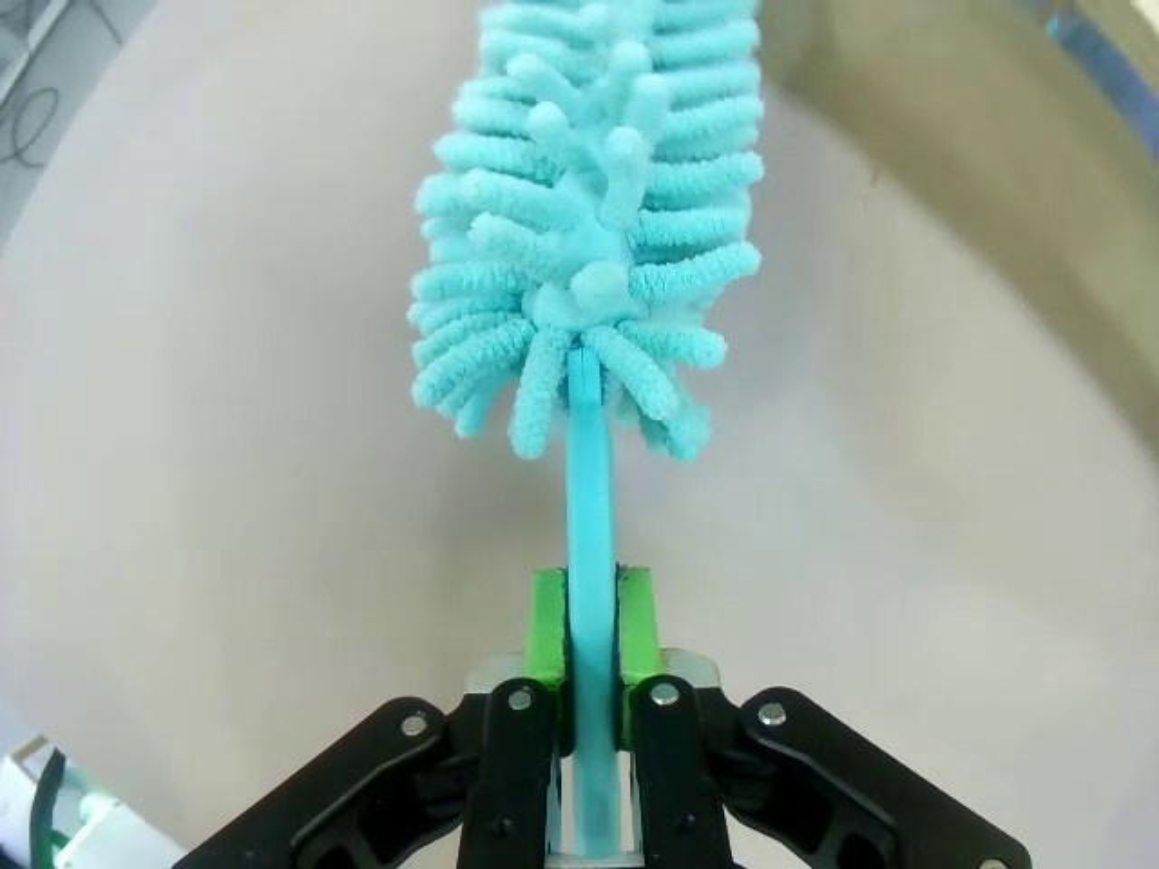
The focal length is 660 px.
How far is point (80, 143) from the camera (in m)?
0.210
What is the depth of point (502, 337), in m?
0.122
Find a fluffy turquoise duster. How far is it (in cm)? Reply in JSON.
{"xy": [585, 209], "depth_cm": 11.8}
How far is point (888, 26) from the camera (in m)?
0.229
